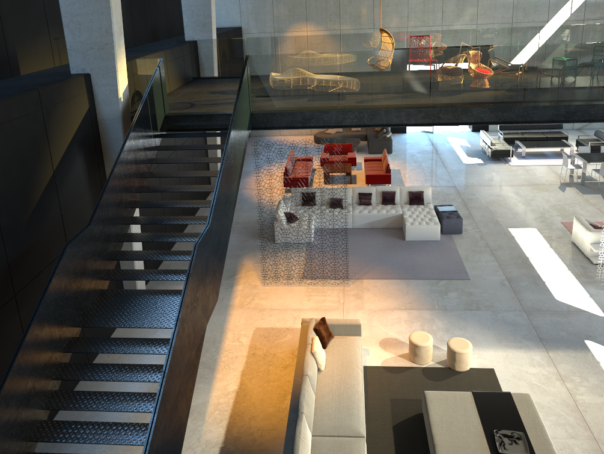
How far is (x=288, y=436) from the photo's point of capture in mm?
7226

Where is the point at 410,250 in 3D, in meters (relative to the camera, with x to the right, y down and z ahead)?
(2.62, 0.54, 12.94)

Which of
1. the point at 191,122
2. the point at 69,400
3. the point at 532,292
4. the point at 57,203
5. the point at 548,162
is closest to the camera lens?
the point at 69,400

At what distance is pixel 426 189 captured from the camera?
1440 cm

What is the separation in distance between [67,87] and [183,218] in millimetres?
2847

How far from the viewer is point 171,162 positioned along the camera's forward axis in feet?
31.2

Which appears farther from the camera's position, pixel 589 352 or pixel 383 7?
pixel 383 7

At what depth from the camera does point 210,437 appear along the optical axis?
808cm

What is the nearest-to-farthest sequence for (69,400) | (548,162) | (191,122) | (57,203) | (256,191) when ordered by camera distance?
(69,400)
(57,203)
(191,122)
(256,191)
(548,162)

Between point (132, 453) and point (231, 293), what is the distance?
13.6 ft

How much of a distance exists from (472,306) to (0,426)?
8.14 meters

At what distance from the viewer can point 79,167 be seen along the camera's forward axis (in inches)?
349

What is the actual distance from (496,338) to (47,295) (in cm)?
739

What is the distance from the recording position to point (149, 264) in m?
12.2

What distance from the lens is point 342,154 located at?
18935 millimetres

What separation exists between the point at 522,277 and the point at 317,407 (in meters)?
5.99

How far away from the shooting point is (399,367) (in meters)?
9.21

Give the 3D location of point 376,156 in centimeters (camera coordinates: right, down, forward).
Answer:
(285, -269, 1999)

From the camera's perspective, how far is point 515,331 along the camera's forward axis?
9.94 meters

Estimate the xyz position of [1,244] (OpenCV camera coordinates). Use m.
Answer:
(-3.93, 0.22, 7.02)

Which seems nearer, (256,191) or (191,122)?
(191,122)

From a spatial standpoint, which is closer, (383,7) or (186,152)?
(186,152)

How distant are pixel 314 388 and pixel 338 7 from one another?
17054mm
